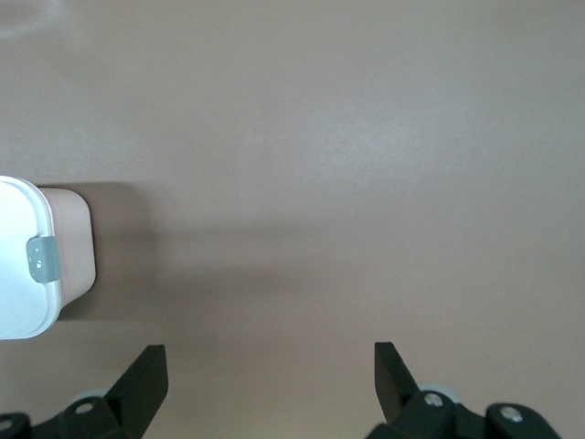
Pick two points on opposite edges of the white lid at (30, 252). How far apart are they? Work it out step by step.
True size ≈ 22.4 cm
Endpoints: (30, 183), (30, 337)
Size in pixels = 337 − 183 = 154 px
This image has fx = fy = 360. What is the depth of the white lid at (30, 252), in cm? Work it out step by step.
Distance = focal length × true size ÷ size in pixels = 360 × 22.4 ÷ 154 = 52.4 cm
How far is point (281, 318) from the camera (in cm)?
64.3
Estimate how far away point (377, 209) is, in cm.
60.8
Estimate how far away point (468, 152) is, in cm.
58.7
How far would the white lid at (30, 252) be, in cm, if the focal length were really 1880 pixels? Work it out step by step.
Distance = focal length × true size ÷ size in pixels = 1880 × 22.4 ÷ 154 = 273.5 cm
